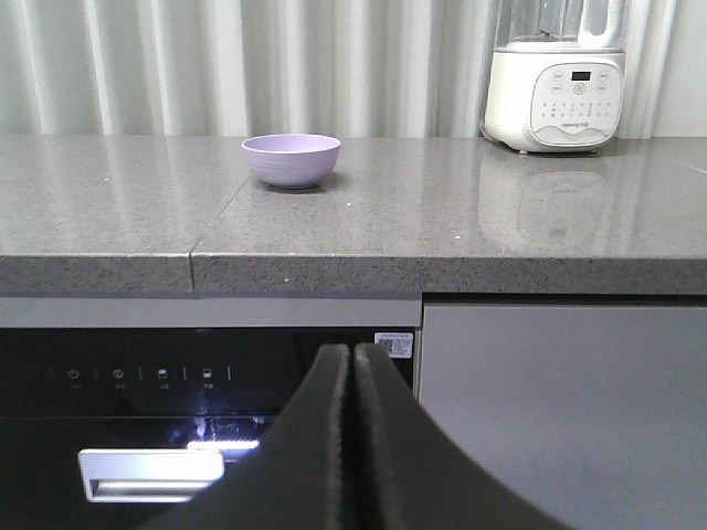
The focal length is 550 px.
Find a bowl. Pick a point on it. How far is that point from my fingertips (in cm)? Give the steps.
Where the fingertips would meet: at (353, 384), depth ≈ 12.0 cm
Bowl: at (285, 160), depth ≈ 68.5 cm
Forward = object depth - fingertip depth = 68.5 - 12.0 = 56.5 cm
Right of the fingertips ≈ -8.4 cm
Down from the fingertips ≈ -13.9 cm
Straight-line distance = √(forward² + right² + down²) = √(56.5² + (-8.4)² + (-13.9)²) = 58.8 cm
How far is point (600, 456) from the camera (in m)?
0.617
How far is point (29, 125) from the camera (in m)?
1.169
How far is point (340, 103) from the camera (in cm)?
111.8
